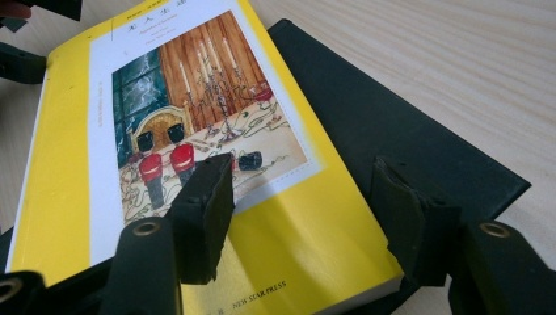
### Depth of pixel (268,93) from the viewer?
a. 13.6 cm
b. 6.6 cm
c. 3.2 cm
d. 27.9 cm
a.

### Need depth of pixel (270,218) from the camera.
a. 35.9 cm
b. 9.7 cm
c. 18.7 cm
b.

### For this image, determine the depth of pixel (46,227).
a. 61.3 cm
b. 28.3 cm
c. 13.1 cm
c.

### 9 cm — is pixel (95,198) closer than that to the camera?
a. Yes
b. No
b.

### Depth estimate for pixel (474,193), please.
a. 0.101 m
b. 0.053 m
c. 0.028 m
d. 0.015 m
a.

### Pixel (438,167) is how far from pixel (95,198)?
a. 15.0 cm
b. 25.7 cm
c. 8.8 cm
a.

